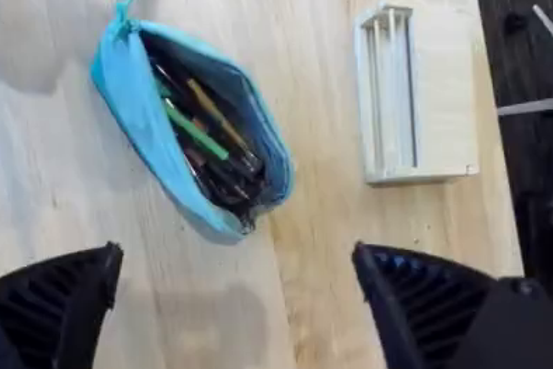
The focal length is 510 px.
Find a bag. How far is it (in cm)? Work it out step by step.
Position in the image: (121, 68)
Edge pixels: (117, 15), (266, 210)
Apparent size = √((266 − 117)² + (210 − 15)²) = 245 px
Real size ≈ 22.3 cm
Distance from the camera = focal length × real size ÷ apparent size = 510 × 22.3 ÷ 245 = 46.4 cm
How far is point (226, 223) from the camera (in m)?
0.488
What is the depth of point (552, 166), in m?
1.707
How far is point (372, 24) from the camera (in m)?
0.555
